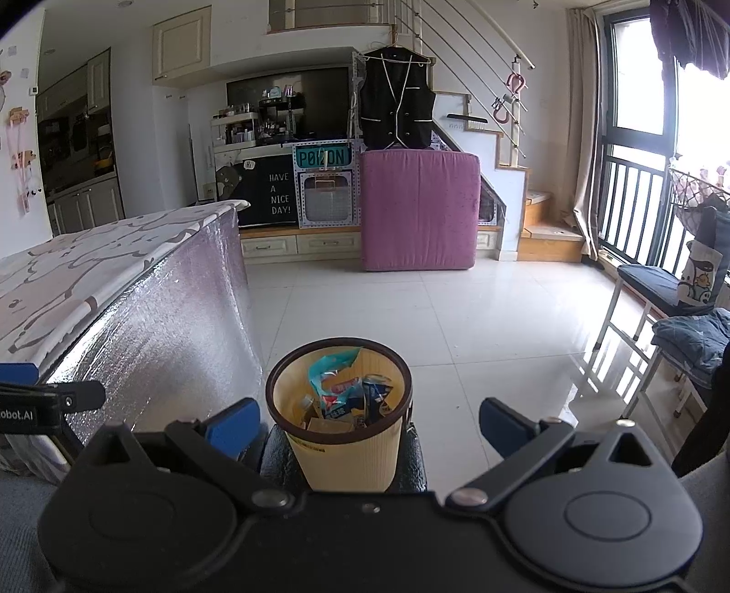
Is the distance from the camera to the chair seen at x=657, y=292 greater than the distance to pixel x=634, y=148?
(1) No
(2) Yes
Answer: 1
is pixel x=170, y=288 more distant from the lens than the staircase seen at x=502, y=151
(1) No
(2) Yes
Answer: 1
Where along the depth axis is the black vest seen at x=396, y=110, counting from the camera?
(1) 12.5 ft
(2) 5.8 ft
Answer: 2
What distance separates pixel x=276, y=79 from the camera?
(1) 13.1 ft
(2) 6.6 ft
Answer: 2
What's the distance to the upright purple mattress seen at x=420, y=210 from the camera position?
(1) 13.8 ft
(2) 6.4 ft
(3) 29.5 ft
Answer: 2
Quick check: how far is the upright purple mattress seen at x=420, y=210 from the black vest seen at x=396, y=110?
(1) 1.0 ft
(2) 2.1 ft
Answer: 2
